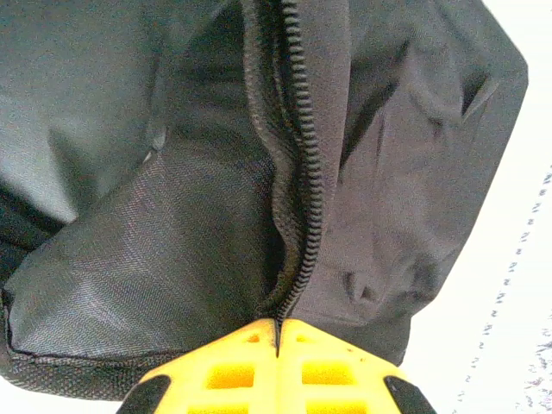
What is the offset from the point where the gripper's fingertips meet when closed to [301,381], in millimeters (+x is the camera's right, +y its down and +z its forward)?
(4, -3, -29)

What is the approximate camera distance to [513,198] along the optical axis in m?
0.508

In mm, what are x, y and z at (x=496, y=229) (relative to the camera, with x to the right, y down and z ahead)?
(325, 28, 496)

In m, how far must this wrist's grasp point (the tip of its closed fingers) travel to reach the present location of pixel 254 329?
0.013

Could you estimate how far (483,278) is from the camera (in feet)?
1.621

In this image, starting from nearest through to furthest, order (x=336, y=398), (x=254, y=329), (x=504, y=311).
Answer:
(x=336, y=398) < (x=254, y=329) < (x=504, y=311)

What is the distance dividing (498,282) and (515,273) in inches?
3.60

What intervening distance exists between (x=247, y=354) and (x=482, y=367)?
0.629 meters

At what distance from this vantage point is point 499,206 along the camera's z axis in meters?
0.493

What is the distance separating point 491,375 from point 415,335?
0.223 m

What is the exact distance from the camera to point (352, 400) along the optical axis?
5.8 centimetres

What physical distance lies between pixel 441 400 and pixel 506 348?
0.155m

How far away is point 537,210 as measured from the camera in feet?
1.820

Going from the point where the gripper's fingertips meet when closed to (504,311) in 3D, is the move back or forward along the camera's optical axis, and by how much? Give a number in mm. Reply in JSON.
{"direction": "forward", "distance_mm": 473}

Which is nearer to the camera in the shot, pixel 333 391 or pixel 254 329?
pixel 333 391

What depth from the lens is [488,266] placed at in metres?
0.498

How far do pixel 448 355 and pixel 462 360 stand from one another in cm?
3.7

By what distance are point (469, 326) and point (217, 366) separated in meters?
0.533

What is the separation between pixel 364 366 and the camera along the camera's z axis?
6.7 cm

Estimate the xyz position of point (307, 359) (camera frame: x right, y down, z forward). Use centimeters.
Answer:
(0.7, 3.1, 7.1)

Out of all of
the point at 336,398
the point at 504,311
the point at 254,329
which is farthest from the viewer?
the point at 504,311

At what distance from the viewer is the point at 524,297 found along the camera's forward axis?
555mm

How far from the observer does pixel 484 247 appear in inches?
19.17

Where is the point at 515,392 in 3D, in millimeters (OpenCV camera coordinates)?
(363, 276, 509)

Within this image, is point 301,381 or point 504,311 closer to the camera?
point 301,381
